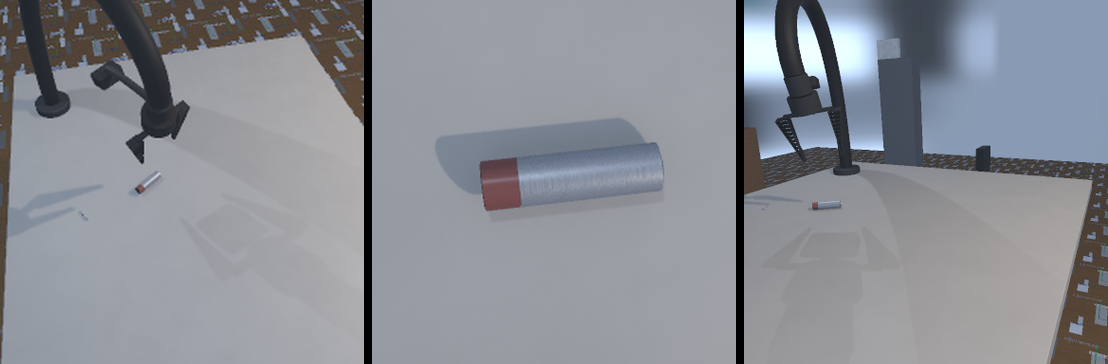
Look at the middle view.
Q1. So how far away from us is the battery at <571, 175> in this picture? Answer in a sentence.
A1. It's 26.3 centimetres away.

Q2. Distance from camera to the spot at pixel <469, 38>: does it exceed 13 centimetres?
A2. Yes.

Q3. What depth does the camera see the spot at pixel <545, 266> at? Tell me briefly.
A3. Maybe 28.7 centimetres.

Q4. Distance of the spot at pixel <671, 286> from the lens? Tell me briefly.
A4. Somewhere near 29.2 centimetres.

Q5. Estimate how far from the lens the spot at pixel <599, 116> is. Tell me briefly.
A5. About 27.9 centimetres from the camera.

